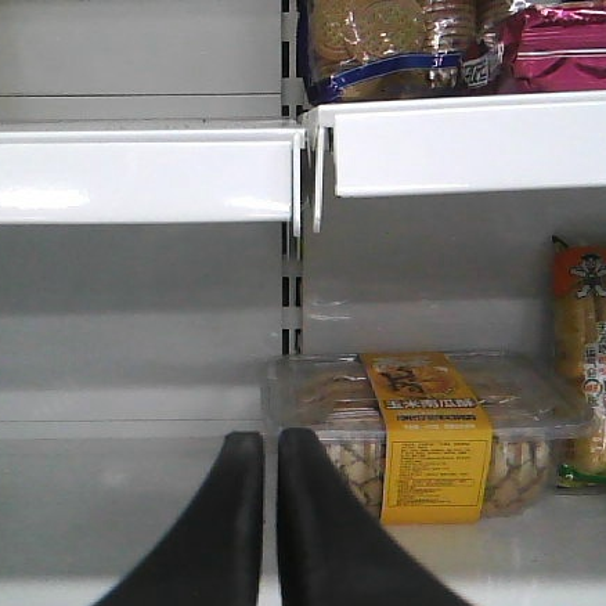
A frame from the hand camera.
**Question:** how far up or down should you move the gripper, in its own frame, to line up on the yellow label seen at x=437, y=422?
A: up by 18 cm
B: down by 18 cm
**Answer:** B

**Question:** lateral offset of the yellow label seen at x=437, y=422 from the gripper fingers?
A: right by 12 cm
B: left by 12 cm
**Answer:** A

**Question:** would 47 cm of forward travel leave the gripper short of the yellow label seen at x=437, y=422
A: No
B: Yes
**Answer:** A

